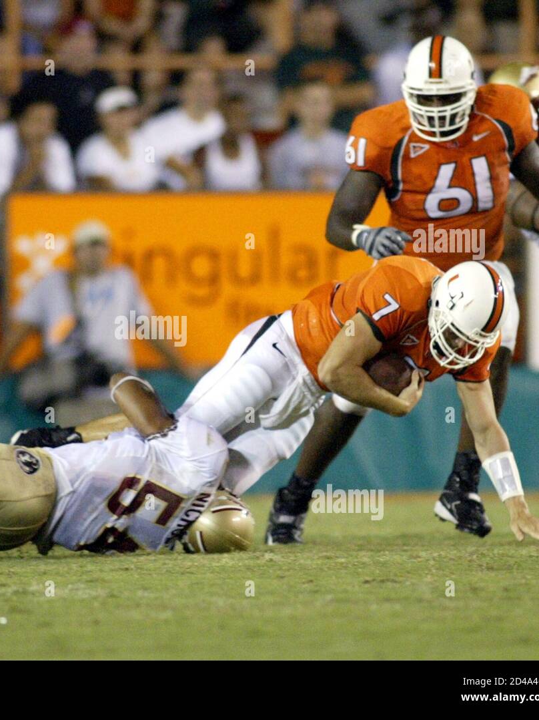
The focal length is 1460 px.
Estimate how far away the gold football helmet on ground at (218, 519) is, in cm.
627.0
